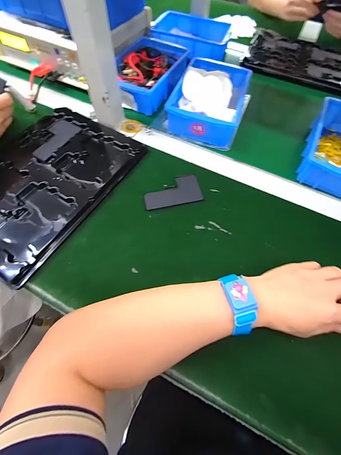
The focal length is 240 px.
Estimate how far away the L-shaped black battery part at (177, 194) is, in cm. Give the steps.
Edges: (143, 198), (200, 187)
Real size ≈ 9.6 cm
Size in the image = √((200 − 143)² + (198 − 187)²) = 58 px
Distance from the camera = focal length × real size / size in the image = 240 × 9.6 / 58 = 39.7 cm
